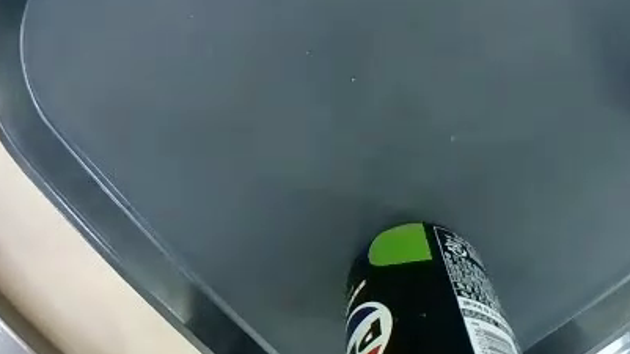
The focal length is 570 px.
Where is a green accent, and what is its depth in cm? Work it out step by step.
Position in the image: (404, 244)
Edge pixels: (370, 248), (428, 240)
Size in the image = sqrt((428 - 370)^2 + (248 - 240)^2) = 59 px
Physical size: about 2.1 cm
Depth = focal length * physical size / size in the image = 570 * 2.1 / 59 = 20.3 cm
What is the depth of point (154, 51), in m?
0.175
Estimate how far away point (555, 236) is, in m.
0.217
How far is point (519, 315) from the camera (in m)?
0.231
